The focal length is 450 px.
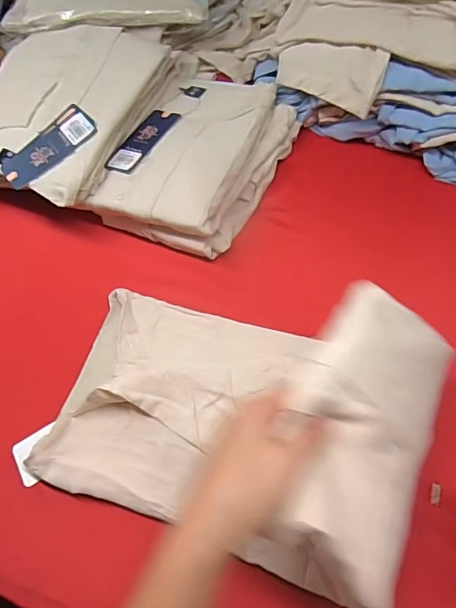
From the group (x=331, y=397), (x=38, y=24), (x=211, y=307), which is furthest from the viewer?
(x=38, y=24)

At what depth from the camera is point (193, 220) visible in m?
0.50

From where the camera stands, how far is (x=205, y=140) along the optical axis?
1.863 ft

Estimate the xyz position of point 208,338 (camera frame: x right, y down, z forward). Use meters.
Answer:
(-0.021, 0.037, 0.474)

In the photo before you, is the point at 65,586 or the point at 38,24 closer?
the point at 65,586

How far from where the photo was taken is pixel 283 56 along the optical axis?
0.58m

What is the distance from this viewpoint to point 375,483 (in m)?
0.31

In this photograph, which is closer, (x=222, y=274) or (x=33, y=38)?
(x=222, y=274)

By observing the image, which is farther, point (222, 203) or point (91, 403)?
point (222, 203)

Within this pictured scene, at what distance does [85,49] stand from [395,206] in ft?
1.49

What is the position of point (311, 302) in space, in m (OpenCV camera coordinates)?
(0.104, -0.002, 0.560)

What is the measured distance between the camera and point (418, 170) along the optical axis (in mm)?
569

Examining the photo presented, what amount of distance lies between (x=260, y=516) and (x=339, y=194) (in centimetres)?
42.3

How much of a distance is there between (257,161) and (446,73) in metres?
0.23

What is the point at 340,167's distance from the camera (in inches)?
23.02

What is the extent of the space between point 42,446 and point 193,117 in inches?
17.20

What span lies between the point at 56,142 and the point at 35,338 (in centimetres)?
24.0

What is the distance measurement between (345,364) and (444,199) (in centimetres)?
34.2

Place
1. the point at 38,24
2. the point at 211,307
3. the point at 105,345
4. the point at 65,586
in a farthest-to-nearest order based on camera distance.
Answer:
the point at 38,24
the point at 211,307
the point at 105,345
the point at 65,586

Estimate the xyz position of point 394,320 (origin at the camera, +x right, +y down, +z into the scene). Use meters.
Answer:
(0.130, 0.013, 0.351)

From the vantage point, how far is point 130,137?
581mm

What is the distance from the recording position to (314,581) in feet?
1.17

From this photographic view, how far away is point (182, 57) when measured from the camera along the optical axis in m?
0.69
